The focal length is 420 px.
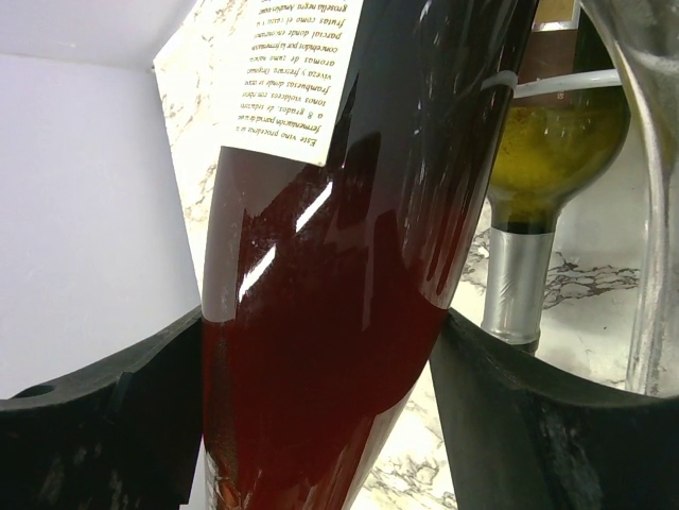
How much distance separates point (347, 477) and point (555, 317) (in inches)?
7.38

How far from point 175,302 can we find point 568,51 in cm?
60.4

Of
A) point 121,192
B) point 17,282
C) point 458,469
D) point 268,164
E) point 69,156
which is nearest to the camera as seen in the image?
point 268,164

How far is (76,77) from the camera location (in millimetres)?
567

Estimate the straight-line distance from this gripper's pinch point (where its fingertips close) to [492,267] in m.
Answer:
0.100

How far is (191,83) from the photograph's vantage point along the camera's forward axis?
20.32 inches

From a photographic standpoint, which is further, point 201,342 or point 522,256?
point 522,256

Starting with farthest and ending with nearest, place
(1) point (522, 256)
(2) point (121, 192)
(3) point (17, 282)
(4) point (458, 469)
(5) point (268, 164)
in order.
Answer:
(2) point (121, 192), (3) point (17, 282), (1) point (522, 256), (4) point (458, 469), (5) point (268, 164)

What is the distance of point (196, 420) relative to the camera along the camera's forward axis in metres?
0.114

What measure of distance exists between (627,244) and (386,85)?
19.8 centimetres

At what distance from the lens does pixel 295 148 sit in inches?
2.95

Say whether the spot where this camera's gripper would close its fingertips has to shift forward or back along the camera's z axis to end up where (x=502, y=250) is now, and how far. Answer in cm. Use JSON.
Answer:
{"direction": "forward", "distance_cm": 5.0}

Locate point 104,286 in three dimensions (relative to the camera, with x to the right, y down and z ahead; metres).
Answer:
(-0.329, 0.039, 0.569)

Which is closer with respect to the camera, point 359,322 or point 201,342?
point 359,322

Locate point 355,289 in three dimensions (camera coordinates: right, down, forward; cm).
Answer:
(0.3, 0.6, 8.4)

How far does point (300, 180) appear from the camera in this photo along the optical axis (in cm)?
7.6

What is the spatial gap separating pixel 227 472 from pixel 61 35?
60.8cm

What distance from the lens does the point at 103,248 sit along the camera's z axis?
572 millimetres

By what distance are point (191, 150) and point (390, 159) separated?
1.745ft

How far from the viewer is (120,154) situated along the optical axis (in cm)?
59.6

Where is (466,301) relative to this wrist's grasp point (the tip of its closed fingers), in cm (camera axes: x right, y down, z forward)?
(9.1, 1.0, 13.9)

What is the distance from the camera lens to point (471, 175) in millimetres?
89

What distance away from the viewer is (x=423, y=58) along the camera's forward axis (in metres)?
0.073

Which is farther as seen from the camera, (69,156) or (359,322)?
(69,156)

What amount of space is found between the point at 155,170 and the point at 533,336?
0.589 metres

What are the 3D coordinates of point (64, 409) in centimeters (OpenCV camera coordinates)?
(-4.2, 2.3, 6.3)

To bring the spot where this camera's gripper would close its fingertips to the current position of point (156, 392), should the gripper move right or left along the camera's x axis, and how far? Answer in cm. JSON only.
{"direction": "left", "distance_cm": 3.5}
